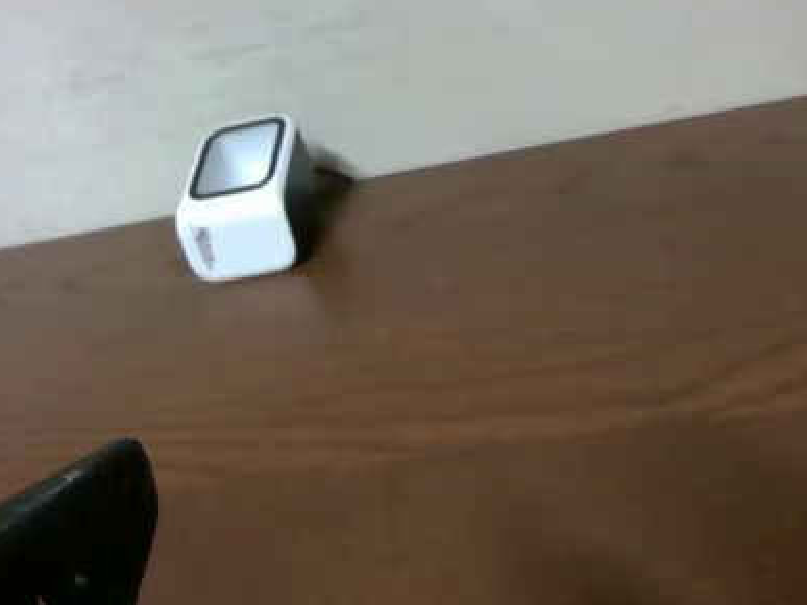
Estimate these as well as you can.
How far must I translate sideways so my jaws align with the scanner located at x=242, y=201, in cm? 17.7 left
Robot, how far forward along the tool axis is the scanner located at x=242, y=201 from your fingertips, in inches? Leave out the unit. 15.0
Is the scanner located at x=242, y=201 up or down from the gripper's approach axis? down
